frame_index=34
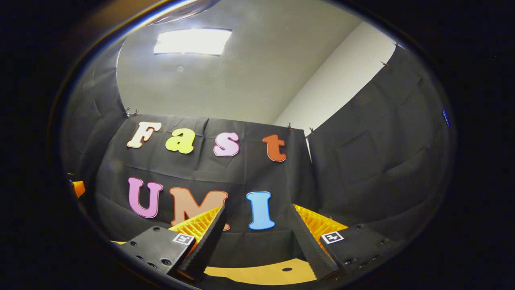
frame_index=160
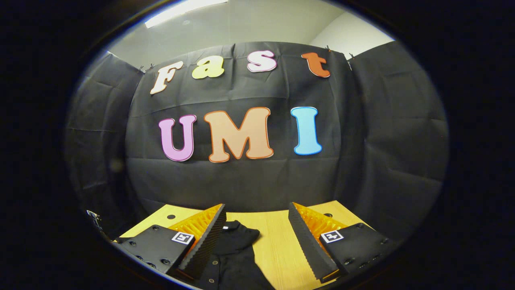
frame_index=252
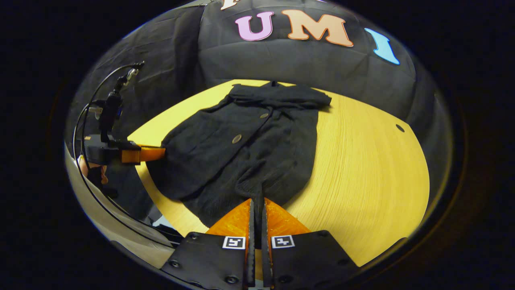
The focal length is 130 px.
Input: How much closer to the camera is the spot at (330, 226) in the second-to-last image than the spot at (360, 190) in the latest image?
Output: 0.088 metres
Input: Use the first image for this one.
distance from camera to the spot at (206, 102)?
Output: 2.262 metres
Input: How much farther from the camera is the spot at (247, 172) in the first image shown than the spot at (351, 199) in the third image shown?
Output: 0.738 metres
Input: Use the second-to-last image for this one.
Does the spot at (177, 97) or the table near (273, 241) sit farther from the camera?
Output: the spot at (177, 97)
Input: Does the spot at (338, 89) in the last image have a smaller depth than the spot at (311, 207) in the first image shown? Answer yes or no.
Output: yes
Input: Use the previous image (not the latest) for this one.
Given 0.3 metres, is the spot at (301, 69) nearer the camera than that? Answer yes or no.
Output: no
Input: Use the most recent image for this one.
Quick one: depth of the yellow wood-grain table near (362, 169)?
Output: 0.195 metres
